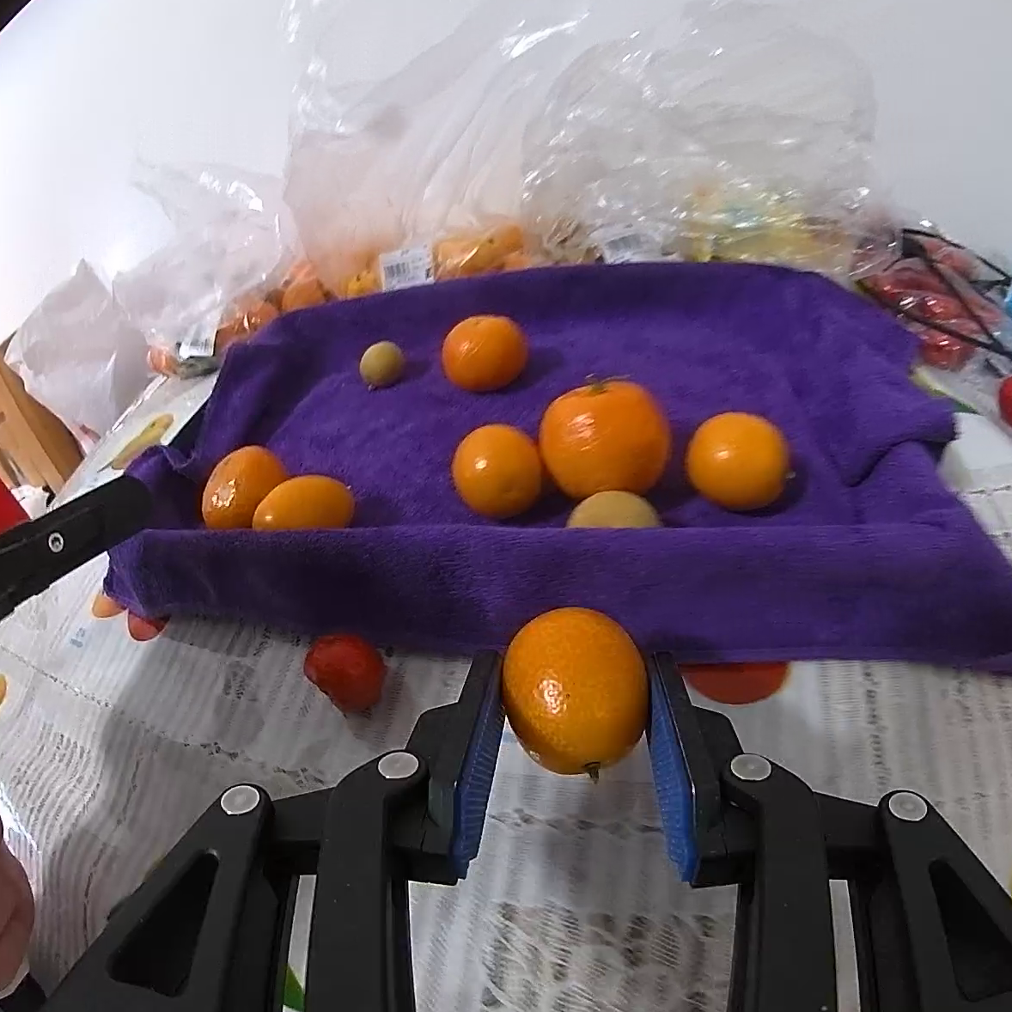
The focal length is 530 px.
If the image were rotated 90 degrees counterclockwise, would the small red fruit at pixel <346, 672> be below or above the orange at pixel <576, 689>?
Answer: below
If the small red fruit at pixel <346, 672> tows the orange at pixel <576, 689> behind it, which way is the pair heading in the image, left or right?
Answer: left
